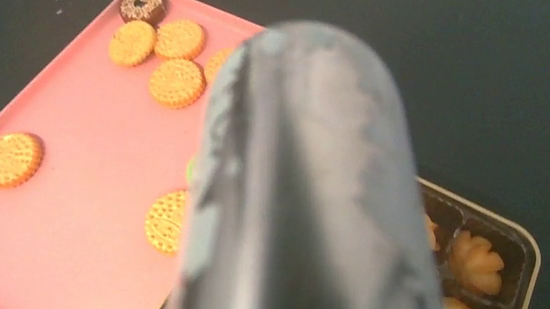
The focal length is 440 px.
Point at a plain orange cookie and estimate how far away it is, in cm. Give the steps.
Position in the image: (180, 39)
Edges: (157, 38), (204, 40)
Size in the image = sqrt((204 - 157)^2 + (40 - 38)^2) = 47 px
Real size ≈ 4.4 cm
Distance = focal length * real size / size in the image = 440 * 4.4 / 47 = 41.2 cm
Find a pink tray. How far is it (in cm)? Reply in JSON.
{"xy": [35, 251], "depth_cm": 31.7}
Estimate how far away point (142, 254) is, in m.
0.314
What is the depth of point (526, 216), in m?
0.321
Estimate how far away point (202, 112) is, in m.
0.371
